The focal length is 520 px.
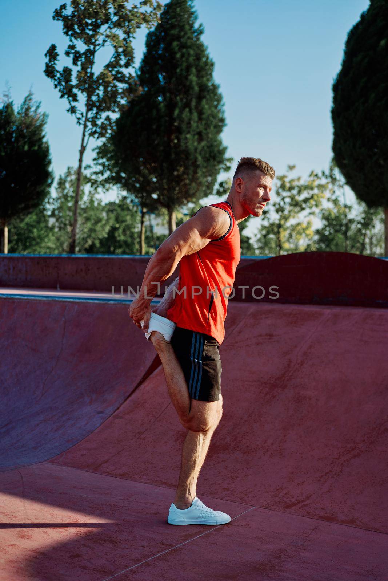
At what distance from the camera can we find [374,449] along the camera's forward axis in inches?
134

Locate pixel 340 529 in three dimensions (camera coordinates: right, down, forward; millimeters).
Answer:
(793, 1291, 2807)

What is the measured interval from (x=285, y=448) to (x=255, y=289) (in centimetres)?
323

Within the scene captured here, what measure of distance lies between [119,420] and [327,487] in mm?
1911

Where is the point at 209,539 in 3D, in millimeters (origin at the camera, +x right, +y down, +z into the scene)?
(78, 1245, 2592)

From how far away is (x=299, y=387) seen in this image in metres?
4.17

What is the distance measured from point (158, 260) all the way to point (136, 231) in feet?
144

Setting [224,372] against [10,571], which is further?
[224,372]

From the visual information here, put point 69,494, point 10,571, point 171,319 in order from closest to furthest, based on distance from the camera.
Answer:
1. point 10,571
2. point 171,319
3. point 69,494

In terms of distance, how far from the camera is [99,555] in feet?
7.76

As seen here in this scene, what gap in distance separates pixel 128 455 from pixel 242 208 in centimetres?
216

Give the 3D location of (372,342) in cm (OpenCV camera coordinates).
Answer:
(153, 45, 446)

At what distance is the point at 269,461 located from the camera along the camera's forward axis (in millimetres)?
3555

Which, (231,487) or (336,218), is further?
(336,218)

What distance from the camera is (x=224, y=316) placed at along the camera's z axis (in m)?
2.82

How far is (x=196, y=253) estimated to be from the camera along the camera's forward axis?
105 inches

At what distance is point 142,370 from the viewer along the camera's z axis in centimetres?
509

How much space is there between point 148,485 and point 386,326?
249 cm

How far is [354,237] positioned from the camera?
129 feet

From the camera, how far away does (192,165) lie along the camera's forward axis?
80.2 feet

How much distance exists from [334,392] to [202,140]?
73.0 feet

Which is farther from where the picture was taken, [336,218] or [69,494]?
[336,218]

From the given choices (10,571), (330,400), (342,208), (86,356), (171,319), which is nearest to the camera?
(10,571)
